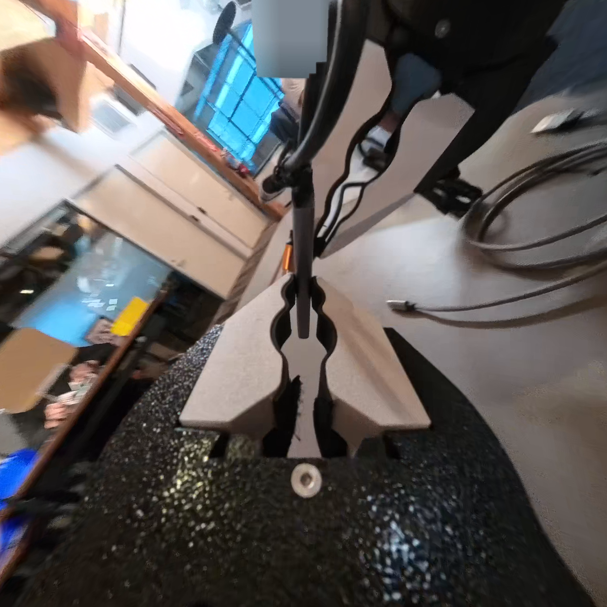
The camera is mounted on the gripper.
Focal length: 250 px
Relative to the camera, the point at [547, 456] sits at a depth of 11.3 cm.
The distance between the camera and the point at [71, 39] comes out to 264.7 cm.
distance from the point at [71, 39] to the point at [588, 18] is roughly 442.2 cm
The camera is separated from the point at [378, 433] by 6.3 cm.
